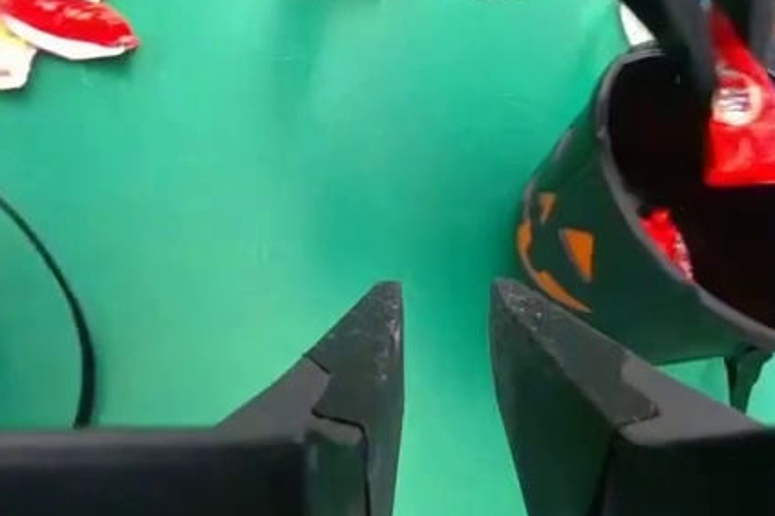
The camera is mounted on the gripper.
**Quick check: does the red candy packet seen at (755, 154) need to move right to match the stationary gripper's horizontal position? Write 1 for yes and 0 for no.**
0

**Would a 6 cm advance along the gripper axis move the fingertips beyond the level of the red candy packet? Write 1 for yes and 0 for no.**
0

